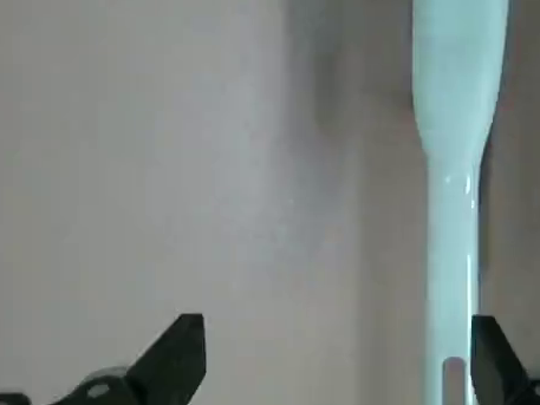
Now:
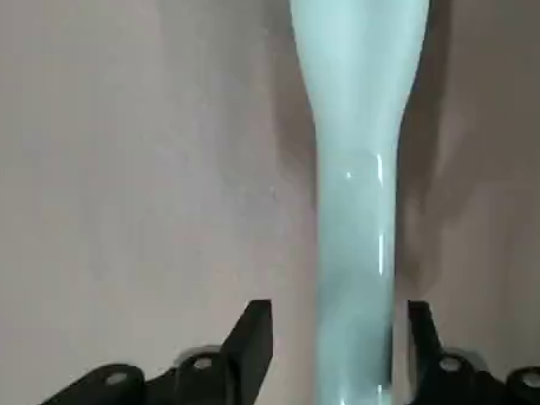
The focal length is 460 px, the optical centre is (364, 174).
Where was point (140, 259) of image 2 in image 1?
[259, 261]
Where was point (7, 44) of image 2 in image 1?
[176, 102]
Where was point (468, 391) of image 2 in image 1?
on the gripper
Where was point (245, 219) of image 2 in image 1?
[344, 228]
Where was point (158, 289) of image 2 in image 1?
[272, 286]
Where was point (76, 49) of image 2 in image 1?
[227, 104]
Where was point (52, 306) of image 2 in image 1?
[185, 301]
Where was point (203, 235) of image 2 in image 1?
[311, 241]
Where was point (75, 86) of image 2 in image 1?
[223, 131]
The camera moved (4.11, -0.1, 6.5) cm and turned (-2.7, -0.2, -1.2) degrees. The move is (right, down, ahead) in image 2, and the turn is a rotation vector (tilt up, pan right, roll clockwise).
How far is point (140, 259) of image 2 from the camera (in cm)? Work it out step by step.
Same point in image 1: (259, 261)
Lens distortion: small
With the camera's turn undone = (259, 261) rotated by (2.7, 0.2, 1.2) degrees = (260, 236)
Disparity in x = 260 - 140 = 120 px
Pixels from centre = 260 - 364 = -104 px
Depth = (focal length × move right - pixels from centre × move ahead) / disparity = (460 × 4.11 - (-104) × 6.5) / 120 = (1890.6 - (-676)) / 120 = 2566.6 / 120 = 21.4 cm
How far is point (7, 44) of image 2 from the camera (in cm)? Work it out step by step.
Same point in image 1: (176, 102)
Lens distortion: small
With the camera's turn undone = (176, 102) rotated by (2.7, 0.2, 1.2) degrees = (178, 76)
Disparity in x = 178 - 7 = 171 px
Pixels from centre = 178 - 364 = -186 px
Depth = (focal length × move right - pixels from centre × move ahead) / disparity = (460 × 4.11 - (-186) × 6.5) / 171 = (1890.6 - (-1209)) / 171 = 3099.6 / 171 = 18.1 cm
